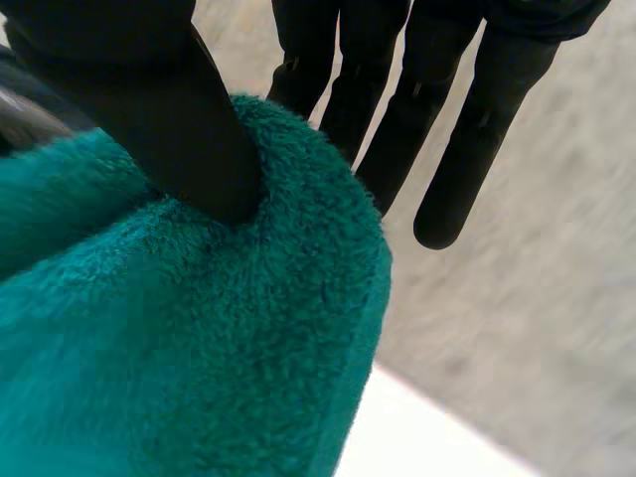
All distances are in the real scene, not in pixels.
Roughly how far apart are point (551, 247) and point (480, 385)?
211mm

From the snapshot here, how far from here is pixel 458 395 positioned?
55.7cm

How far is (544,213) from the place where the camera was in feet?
1.69

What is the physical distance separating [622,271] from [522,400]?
21.0 cm

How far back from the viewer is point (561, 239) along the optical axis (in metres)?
0.51

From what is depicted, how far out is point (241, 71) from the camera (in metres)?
0.75

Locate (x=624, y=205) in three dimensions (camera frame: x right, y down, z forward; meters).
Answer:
(0.382, -0.037, 0.477)

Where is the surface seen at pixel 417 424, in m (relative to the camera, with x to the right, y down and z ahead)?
(0.131, 0.240, 0.493)

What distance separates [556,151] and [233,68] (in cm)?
58.1

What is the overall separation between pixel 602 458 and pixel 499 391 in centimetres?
13.3

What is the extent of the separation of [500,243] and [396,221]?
0.490ft

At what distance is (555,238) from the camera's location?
0.51m

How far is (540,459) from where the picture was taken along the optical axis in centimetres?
51.4

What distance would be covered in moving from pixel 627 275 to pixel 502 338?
0.547 ft

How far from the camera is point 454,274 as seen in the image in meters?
0.56

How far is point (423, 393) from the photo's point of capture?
577mm

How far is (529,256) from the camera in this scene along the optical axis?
0.52m

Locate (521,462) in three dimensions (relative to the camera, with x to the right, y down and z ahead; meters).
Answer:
(0.278, 0.306, 0.521)
